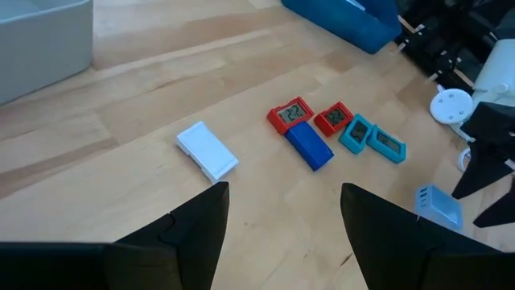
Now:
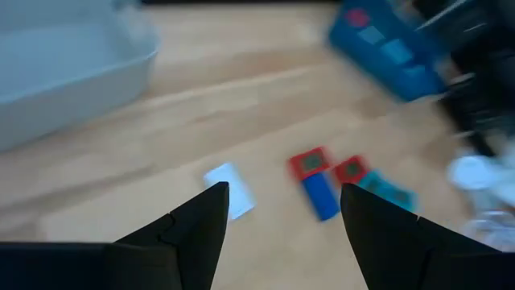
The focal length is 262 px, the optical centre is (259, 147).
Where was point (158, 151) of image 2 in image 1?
[120, 121]
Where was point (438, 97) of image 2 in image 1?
[398, 48]
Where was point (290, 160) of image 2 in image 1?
[269, 114]
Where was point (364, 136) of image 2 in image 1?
[339, 87]
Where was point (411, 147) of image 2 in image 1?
[386, 92]
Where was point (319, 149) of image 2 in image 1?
[298, 101]
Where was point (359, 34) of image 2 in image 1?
out of view
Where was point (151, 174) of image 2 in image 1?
[115, 145]
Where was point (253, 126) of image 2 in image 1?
[222, 87]
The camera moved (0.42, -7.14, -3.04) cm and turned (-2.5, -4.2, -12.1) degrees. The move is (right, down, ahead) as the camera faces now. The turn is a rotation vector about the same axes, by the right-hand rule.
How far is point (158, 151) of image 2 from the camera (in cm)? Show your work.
Match in image 1: (120, 121)
Lens distortion: small
With the camera's turn undone = (120, 121) rotated by (2.5, 4.2, 12.1) degrees = (152, 85)
Disparity in y = 85 − 151 = -66 px
Pixels from centre = 85 − 147 = -62 px
Depth = (focal length × move down − pixels from centre × move ahead) ÷ disparity = (262 × (-7.14) − (-62) × (-3.04)) ÷ (-66) = (-1870.68 − 188.48) ÷ (-66) = -2059.16 ÷ (-66) = 31.2 cm
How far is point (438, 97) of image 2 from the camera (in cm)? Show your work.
Match in image 1: (398, 48)
Lens distortion: small
With the camera's turn undone = (398, 48) rotated by (2.5, 4.2, 12.1) degrees = (446, 65)
Disparity in y = 65 − 97 = -32 px
Pixels from centre = 65 − 147 = -82 px
Depth = (focal length × move down − pixels from centre × move ahead) ÷ disparity = (262 × (-7.14) − (-82) × (-3.04)) ÷ (-32) = (-1870.68 − 249.28) ÷ (-32) = -2119.96 ÷ (-32) = 66.2 cm
